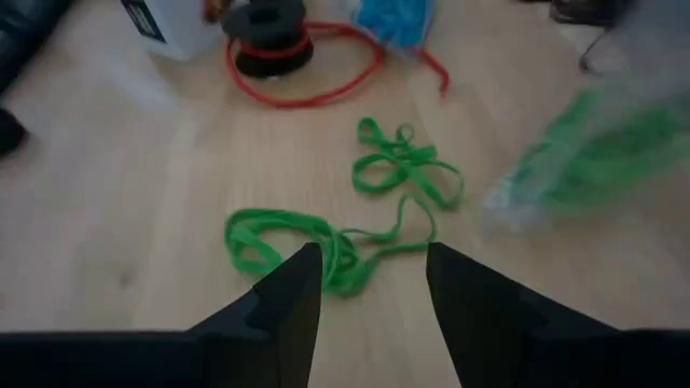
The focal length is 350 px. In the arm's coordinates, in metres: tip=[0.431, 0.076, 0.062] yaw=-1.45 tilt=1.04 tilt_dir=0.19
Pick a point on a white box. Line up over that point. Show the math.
White box: pixel (176, 32)
Where the gripper would land: (388, 325)
Error right in the image ≈ -0.154 m
Error up in the image ≈ 0.232 m
Image right, in the arm's axes = (cos(yaw), sin(yaw)) = (cos(-1.45), sin(-1.45)) = (0.121, -0.993)
Image up, in the arm's axes = (-sin(yaw), cos(yaw)) = (0.993, 0.121)
Move = error right × image right + error up × image up = -0.154 × (0.121, -0.993) + 0.232 × (0.993, 0.121) = (0.212, 0.181) m
Goal = tip + move = (0.431, 0.076) + (0.212, 0.181) = (0.643, 0.257) m
Length of the move = √(0.212² + 0.181²) = 0.279 m
Lined up before the move (within 0.02 m)? 0.279 ≥ 0.02, so no
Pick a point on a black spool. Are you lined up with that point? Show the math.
Black spool: pixel (264, 22)
Where the gripper would land: (388, 325)
Error right in the image ≈ -0.077 m
Error up in the image ≈ 0.226 m
Image right, in the arm's axes = (cos(yaw), sin(yaw)) = (cos(-1.45), sin(-1.45)) = (0.121, -0.993)
Image up, in the arm's axes = (-sin(yaw), cos(yaw)) = (0.993, 0.121)
Move = error right × image right + error up × image up = -0.077 × (0.121, -0.993) + 0.226 × (0.993, 0.121) = (0.215, 0.104) m
Goal = tip + move = (0.431, 0.076) + (0.215, 0.104) = (0.646, 0.180) m
Length of the move = √(0.215² + 0.104²) = 0.239 m
Lined up (within 0.02 m)? 0.239 ≥ 0.02, so no
